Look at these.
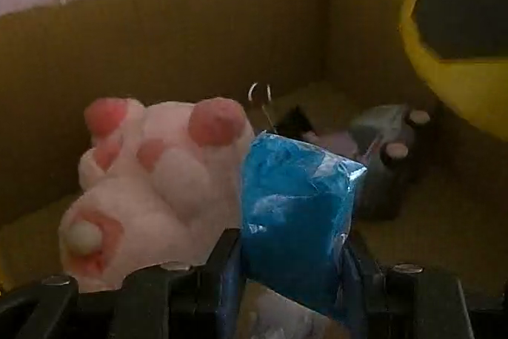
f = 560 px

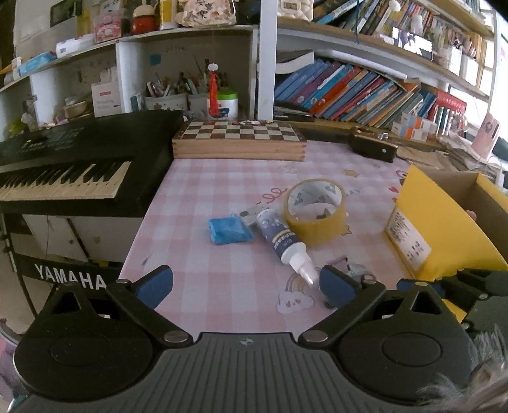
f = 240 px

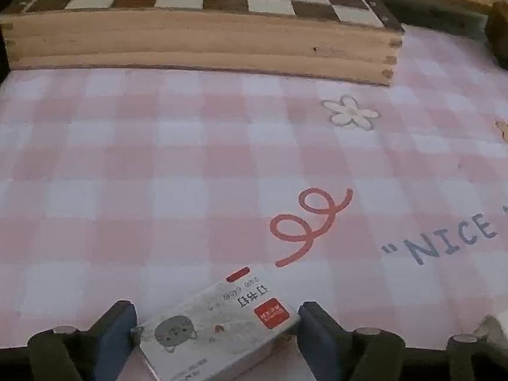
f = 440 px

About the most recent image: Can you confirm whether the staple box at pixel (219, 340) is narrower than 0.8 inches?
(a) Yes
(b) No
(b) No
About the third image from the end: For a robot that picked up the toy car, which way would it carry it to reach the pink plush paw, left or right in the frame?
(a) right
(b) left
(b) left
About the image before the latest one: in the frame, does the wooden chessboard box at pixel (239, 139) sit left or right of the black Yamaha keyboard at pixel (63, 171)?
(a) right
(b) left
(a) right
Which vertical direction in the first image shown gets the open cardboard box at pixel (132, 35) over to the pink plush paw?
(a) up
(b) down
(b) down
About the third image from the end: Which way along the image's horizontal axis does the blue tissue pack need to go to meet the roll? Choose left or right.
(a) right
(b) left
(a) right
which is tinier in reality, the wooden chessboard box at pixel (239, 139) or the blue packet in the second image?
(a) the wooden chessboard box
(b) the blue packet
(b) the blue packet
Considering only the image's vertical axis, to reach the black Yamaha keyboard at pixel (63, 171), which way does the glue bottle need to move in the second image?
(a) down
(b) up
(b) up
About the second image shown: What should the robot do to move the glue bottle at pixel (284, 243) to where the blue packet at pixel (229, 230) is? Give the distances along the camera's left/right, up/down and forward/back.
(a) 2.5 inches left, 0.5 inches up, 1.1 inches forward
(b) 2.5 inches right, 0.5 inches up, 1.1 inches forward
(a) 2.5 inches left, 0.5 inches up, 1.1 inches forward
